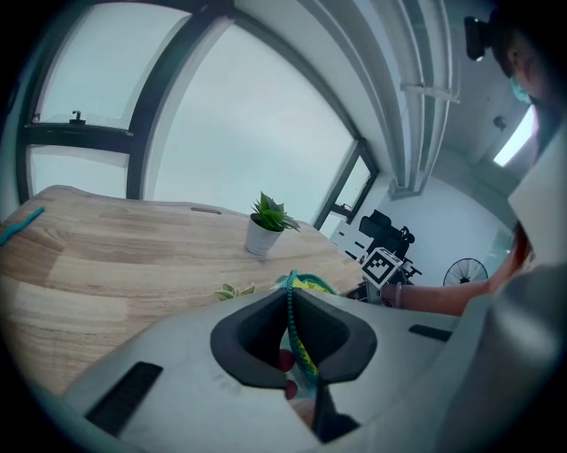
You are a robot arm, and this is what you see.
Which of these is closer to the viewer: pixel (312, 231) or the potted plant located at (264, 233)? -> the potted plant located at (264, 233)
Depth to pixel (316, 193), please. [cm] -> 141.9 centimetres
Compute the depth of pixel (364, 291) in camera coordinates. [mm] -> 261 millimetres
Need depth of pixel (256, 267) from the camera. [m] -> 0.341 metres
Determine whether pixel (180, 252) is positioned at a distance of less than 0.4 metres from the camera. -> yep
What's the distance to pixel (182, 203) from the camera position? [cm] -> 44.8 centimetres
